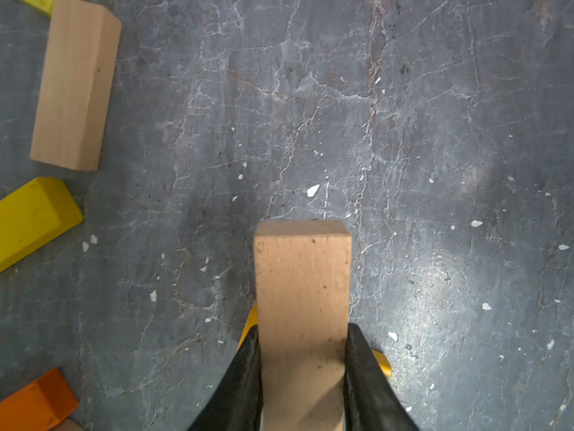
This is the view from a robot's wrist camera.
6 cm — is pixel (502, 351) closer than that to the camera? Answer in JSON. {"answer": false}
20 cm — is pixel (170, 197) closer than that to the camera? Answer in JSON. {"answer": true}
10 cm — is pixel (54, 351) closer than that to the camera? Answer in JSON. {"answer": false}
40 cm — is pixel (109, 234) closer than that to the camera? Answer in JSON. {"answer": true}
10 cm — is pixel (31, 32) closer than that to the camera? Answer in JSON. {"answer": false}
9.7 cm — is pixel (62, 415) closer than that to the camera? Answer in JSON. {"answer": false}
